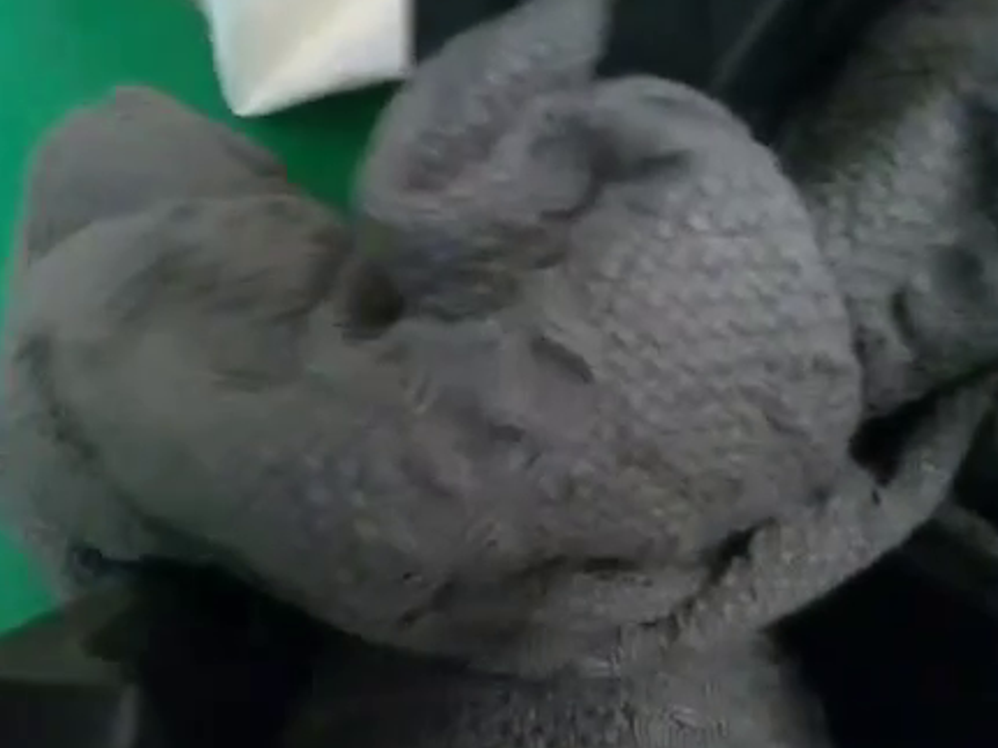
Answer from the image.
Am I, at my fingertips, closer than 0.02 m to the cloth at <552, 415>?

no

